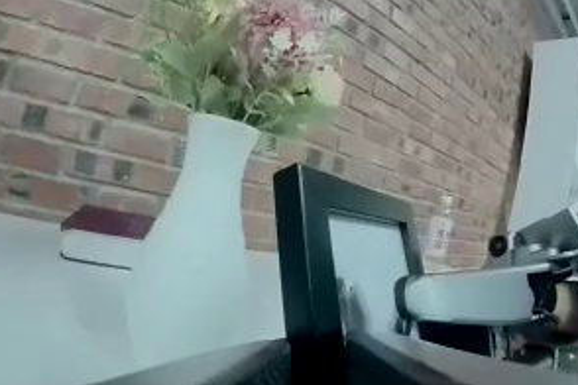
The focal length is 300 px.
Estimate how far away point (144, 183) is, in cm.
49.3
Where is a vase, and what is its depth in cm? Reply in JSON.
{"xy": [197, 232], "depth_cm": 20.5}
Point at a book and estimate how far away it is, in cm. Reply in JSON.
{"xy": [107, 236], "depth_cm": 33.4}
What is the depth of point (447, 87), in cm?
97.8
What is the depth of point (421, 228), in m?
0.982
